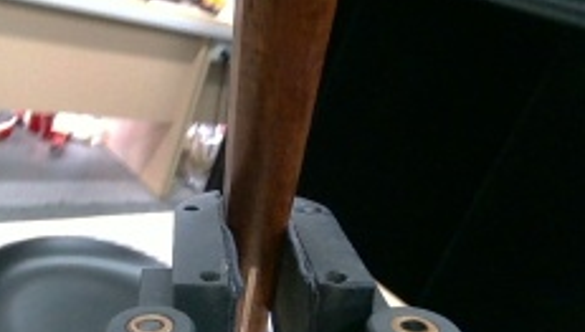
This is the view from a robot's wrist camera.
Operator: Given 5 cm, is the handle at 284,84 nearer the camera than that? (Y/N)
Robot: N
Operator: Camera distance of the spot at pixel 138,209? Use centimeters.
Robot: It's 207.1 cm away.
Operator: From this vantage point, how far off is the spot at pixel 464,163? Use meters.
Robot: It's roughly 1.252 m from the lens.
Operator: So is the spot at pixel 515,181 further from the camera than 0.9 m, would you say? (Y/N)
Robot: Y
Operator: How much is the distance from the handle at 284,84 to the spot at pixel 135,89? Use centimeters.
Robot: My estimate is 207.6 cm.
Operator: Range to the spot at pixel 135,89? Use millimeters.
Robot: The camera is 2045 mm from the spot at pixel 135,89.
